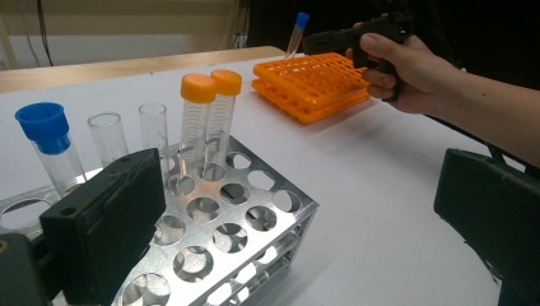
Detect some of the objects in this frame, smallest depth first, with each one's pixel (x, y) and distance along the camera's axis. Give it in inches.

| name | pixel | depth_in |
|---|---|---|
| clear glass test tube | [45, 124] | 4.5 |
| clear glass test tube | [106, 128] | 5.4 |
| clear glass test tube | [153, 116] | 6.1 |
| clear glass test tube | [198, 91] | 6.3 |
| silver metal test tube rack | [222, 233] | 6.3 |
| clear glass test tube | [220, 117] | 7.4 |

